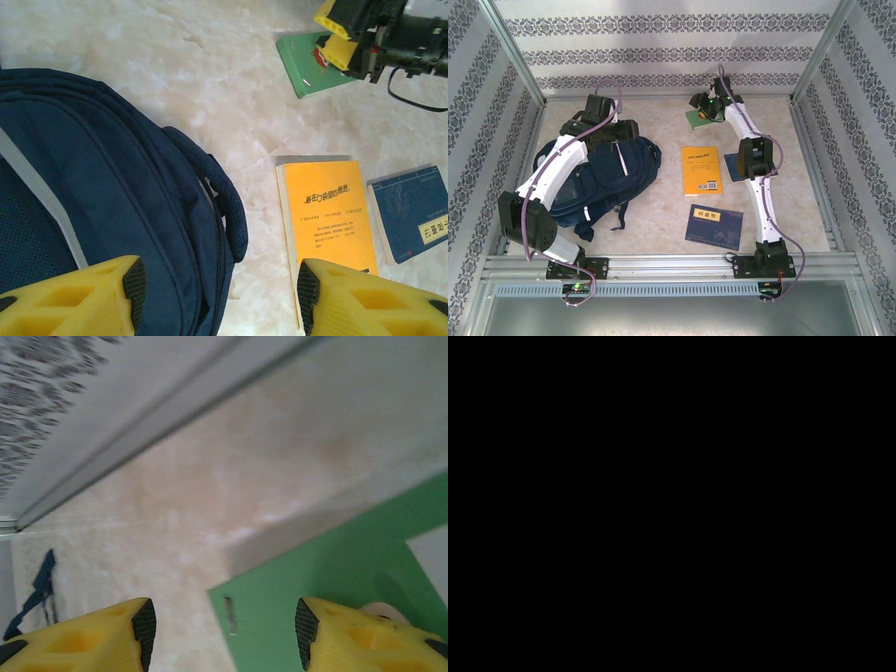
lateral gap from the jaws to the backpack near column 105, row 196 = left 9.2 cm
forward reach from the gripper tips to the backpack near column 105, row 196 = 11.7 cm
